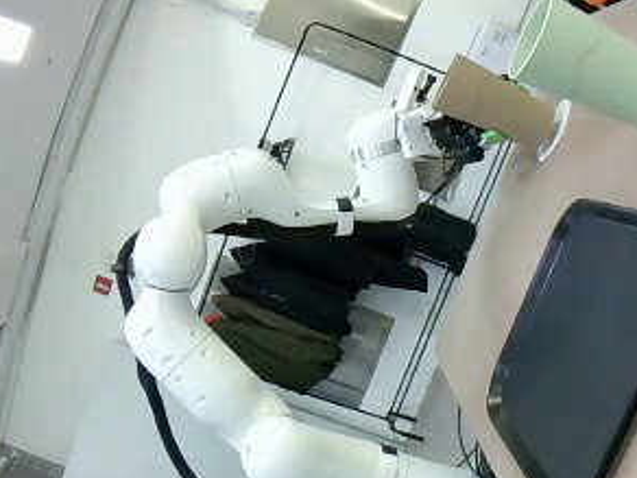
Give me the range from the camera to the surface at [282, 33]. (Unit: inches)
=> 177.3
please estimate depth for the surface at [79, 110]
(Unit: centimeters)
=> 435.5
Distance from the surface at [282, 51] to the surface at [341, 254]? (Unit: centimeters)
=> 124.8
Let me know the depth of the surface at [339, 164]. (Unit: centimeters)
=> 452.9
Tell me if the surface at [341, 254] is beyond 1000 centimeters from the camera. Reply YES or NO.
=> NO
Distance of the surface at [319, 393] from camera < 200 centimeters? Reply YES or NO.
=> NO
